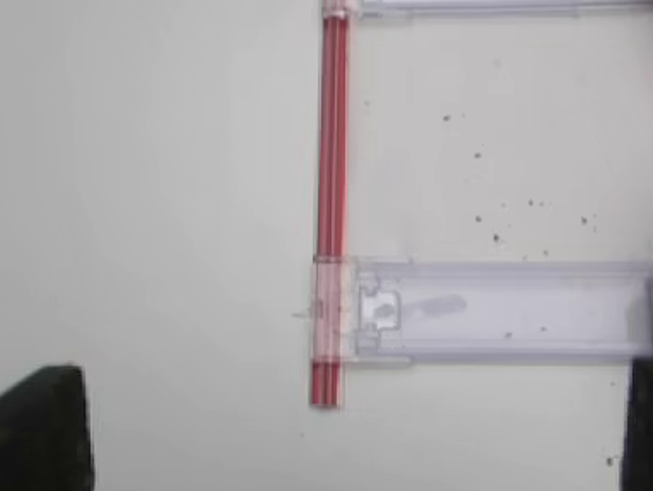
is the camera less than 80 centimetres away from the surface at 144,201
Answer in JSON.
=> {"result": true}
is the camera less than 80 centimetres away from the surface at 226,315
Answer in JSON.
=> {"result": true}
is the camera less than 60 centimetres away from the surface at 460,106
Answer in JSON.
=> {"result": true}
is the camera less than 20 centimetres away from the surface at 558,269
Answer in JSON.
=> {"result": false}
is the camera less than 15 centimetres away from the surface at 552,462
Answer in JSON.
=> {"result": false}
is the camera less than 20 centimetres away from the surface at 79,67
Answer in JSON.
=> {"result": false}
